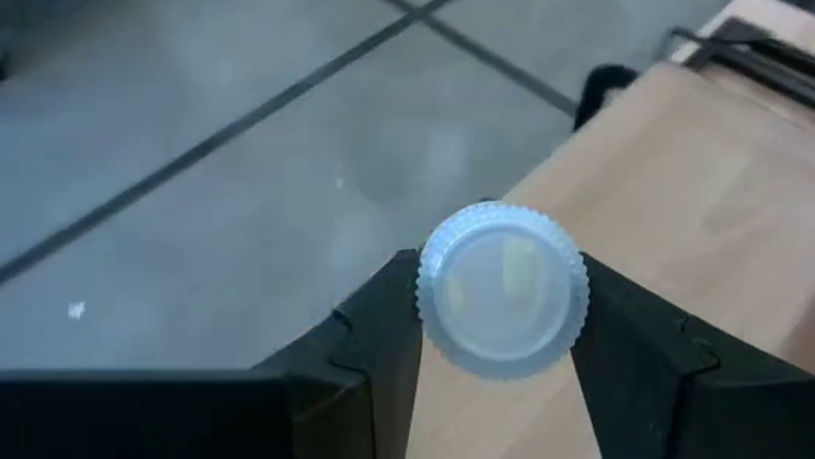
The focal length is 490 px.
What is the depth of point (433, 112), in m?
1.765
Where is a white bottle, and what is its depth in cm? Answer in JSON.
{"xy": [503, 290], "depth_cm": 8.6}
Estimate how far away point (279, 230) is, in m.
1.517
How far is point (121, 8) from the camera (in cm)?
223.3
